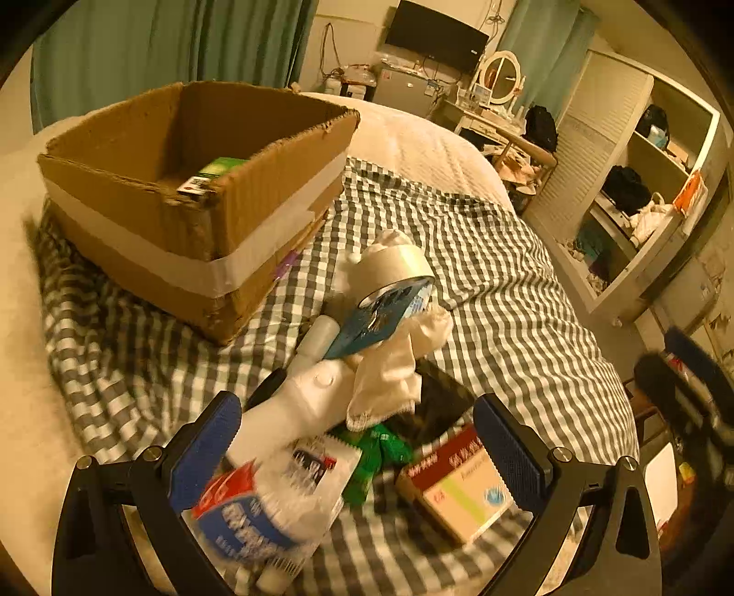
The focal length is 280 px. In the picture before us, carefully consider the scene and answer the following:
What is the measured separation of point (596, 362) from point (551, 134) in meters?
2.476

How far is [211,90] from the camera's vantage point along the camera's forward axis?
0.770ft

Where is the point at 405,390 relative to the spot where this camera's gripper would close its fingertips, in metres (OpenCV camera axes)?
(0.027, 0.008, 0.021)

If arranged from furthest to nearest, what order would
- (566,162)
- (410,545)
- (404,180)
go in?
(566,162) → (404,180) → (410,545)

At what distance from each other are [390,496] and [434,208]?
16.09 inches

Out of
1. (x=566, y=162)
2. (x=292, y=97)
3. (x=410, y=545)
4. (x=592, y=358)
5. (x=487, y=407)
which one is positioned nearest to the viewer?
(x=487, y=407)

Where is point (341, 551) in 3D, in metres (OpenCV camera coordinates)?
(-0.010, 0.159, 0.138)

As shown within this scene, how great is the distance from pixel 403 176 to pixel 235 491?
485 mm

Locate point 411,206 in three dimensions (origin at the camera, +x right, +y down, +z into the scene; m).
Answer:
(0.085, -0.165, 0.408)

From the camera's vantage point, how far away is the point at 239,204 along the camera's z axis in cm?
12.5

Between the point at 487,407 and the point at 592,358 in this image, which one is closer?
the point at 487,407

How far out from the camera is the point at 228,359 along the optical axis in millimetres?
209

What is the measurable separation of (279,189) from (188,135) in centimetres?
28.1

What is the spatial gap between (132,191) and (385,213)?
0.325 m

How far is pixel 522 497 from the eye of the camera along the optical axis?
2.42 inches

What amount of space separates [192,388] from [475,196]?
1.607 feet

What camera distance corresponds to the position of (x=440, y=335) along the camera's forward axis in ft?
0.498

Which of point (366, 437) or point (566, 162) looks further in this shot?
point (566, 162)

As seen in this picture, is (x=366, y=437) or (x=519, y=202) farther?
(x=519, y=202)

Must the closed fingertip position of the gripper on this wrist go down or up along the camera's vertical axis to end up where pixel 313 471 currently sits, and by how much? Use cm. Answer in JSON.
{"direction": "down", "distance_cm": 7.0}

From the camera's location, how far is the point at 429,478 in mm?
161

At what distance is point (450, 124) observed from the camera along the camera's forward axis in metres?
1.626

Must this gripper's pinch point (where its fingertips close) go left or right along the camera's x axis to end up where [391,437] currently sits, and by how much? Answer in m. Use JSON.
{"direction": "right", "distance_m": 0.024}

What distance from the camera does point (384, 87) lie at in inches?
54.38

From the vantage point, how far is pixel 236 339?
221 millimetres

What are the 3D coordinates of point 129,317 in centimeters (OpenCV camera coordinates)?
(-20.1, 0.3, 19.0)

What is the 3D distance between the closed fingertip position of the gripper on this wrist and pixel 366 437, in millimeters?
67
